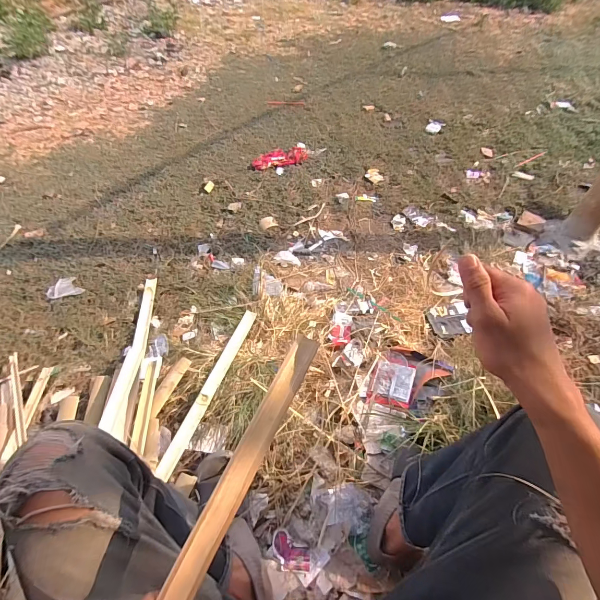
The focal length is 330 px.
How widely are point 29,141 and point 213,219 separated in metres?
1.236

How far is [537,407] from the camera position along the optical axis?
10.79 inches

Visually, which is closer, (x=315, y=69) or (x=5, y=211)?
(x=5, y=211)

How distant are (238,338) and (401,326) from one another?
50.8 cm

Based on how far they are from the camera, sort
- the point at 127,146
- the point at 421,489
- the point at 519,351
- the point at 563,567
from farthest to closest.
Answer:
the point at 127,146 → the point at 421,489 → the point at 563,567 → the point at 519,351

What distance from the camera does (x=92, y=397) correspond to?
0.874 meters

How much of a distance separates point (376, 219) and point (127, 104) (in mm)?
1732

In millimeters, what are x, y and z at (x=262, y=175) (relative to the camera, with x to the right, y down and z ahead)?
(-169, -566, 1494)

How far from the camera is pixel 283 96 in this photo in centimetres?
198.3

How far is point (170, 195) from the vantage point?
4.652 ft

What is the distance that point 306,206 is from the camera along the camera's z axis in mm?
1388

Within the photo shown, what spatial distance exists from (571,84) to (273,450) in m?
2.734

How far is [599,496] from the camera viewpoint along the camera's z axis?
0.257m

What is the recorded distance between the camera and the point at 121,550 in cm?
37.3

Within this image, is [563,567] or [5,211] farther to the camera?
[5,211]

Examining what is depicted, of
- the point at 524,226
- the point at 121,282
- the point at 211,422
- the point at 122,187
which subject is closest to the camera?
the point at 211,422

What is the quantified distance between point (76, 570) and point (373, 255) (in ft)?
3.722

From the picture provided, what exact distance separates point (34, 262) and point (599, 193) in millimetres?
2001

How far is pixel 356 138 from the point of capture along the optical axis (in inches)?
66.99

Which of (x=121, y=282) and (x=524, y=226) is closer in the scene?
(x=121, y=282)

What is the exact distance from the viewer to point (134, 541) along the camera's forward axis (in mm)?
383

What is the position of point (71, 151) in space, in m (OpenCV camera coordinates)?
(-1.151, -0.749, 1.662)

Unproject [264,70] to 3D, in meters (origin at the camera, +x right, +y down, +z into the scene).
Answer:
(-0.246, -1.580, 2.266)
